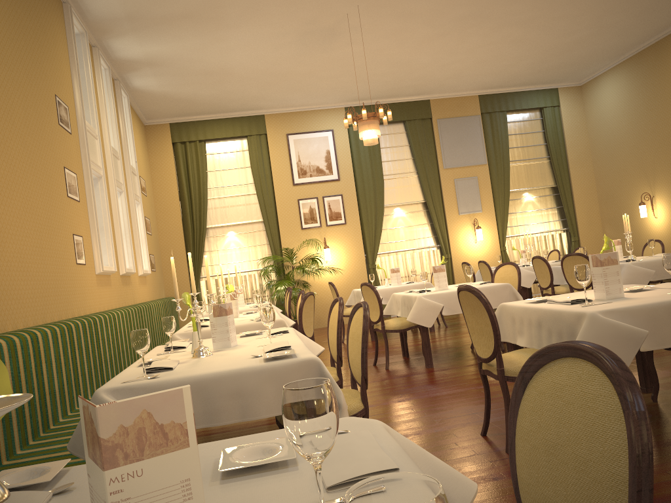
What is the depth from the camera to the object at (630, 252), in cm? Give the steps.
Edge pixels: (629, 242), (631, 261)
True size across the view ≈ 22.6 cm
Size in pixels = √((631 − 629)² + (261 − 242)²) = 19 px
Focal length ≈ 580 px
Distance = focal length × true size / size in pixels = 580 × 22.6 / 19 = 689.9 cm
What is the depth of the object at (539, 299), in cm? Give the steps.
Edge pixels: (524, 301), (550, 298)
True size across the view ≈ 17.4 cm
Size in pixels = √((550 − 524)² + (301 − 298)²) = 26 px
Distance = focal length × true size / size in pixels = 580 × 17.4 / 26 = 388.2 cm
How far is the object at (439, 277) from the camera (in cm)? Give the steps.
Edge pixels: (437, 265), (441, 290)
True size across the view ≈ 28.1 cm
Size in pixels = √((441 − 437)² + (290 − 265)²) = 25 px
Distance = focal length × true size / size in pixels = 580 × 28.1 / 25 = 651.9 cm
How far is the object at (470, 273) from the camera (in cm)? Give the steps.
Edge pixels: (466, 262), (472, 282)
True size across the view ≈ 22.6 cm
Size in pixels = √((472 − 466)² + (282 − 262)²) = 21 px
Distance = focal length × true size / size in pixels = 580 × 22.6 / 21 = 624.2 cm
